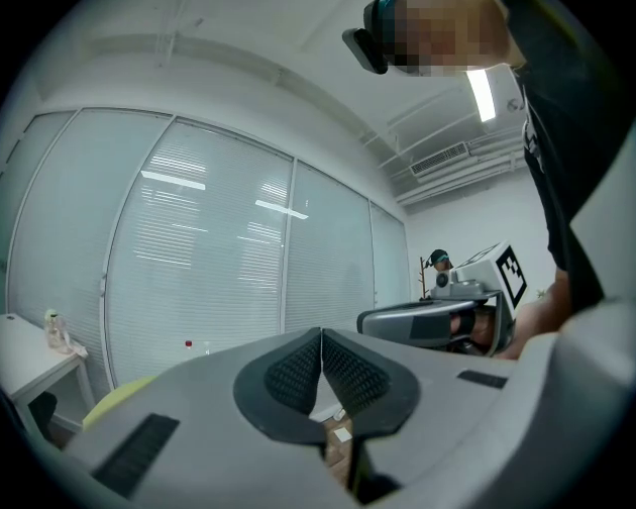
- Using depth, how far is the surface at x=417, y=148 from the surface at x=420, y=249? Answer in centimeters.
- About 165.6 centimeters, straight-line.
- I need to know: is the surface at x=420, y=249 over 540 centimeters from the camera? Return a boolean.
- False
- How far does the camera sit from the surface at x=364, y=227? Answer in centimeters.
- Somewhere near 170.4 centimeters.
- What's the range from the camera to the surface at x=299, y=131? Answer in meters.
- Somewhere near 1.337 meters.
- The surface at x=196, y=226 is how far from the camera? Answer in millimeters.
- 779 millimeters, roughly.
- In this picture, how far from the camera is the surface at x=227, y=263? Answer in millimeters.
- It's 867 millimeters away.
